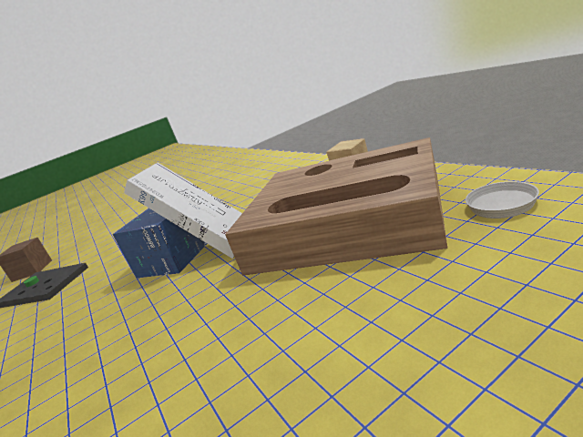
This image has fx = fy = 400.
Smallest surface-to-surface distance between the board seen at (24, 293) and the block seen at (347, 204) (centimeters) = 28.0
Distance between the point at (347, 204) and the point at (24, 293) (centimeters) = 45.3
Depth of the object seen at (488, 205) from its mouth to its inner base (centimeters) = 0.7
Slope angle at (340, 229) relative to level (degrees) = 90
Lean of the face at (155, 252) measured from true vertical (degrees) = 0
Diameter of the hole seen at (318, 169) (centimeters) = 3.4
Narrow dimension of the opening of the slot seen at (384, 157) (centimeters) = 2.6
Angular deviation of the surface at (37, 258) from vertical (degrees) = 0
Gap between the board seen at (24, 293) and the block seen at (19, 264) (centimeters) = 2.1
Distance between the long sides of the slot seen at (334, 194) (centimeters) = 4.0
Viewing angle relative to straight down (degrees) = 68
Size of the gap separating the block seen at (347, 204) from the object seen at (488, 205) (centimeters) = 2.2
